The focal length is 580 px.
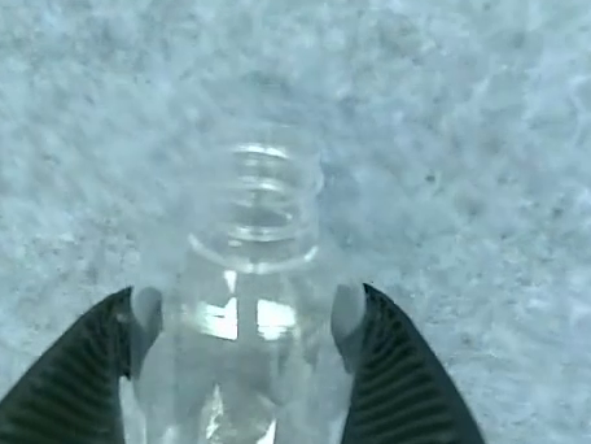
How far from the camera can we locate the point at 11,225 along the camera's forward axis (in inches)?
4.90

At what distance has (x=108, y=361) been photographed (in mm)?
100

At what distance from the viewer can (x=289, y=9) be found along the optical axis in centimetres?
9.6

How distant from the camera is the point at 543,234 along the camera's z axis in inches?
4.61

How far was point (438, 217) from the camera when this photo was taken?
0.117m

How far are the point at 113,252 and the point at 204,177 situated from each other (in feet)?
0.103

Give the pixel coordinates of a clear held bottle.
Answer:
(255, 204)

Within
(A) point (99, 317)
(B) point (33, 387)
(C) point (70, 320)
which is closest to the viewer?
(B) point (33, 387)

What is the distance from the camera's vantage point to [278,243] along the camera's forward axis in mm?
112

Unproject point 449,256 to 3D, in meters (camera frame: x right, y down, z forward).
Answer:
(0.031, 0.007, 0.121)

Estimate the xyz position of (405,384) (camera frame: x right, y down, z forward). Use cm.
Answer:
(1.8, 2.6, 9.7)

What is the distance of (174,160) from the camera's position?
11.3 centimetres

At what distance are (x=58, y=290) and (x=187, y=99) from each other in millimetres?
58

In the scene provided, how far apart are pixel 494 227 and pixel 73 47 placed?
8.7 centimetres

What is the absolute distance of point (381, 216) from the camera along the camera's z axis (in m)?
0.117

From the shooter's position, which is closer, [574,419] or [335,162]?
[335,162]

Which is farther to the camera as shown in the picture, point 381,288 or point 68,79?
point 381,288

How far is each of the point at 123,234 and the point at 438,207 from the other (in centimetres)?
6.5
